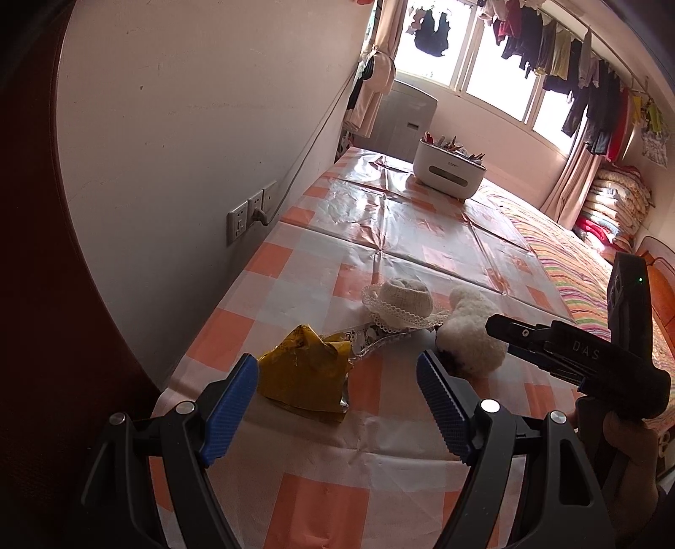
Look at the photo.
<question>Which lies at a shorter distance from the camera: the spot at pixel (526, 291) or the wrapper near (306, 376)?
[A] the wrapper near (306, 376)
[B] the spot at pixel (526, 291)</question>
<answer>A</answer>
<question>Judging by depth only, is the spot at pixel (364, 121) nearer to the viewer than the table near (422, 237)?
[A] No
[B] Yes</question>
<answer>A</answer>
<question>Has the spot at pixel (322, 298) got more than 20 centimeters of space between it and the camera?
[A] Yes
[B] No</question>
<answer>A</answer>
